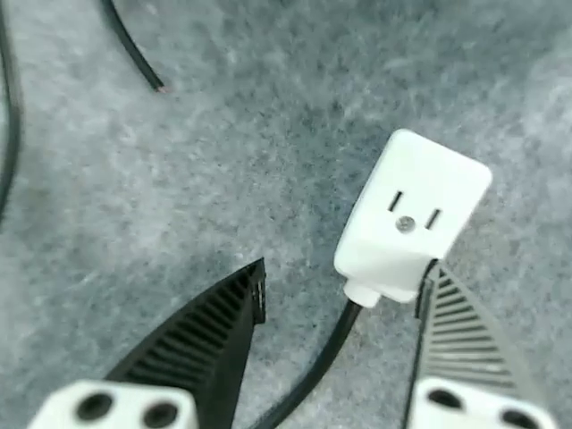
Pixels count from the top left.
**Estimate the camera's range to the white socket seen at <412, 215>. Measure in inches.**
4.7 in.

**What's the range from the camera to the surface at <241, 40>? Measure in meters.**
0.137 m.

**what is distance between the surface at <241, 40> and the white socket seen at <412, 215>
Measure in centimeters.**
8.1 cm.

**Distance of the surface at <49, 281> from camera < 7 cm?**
No.

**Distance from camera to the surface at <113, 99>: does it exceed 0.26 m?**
No.

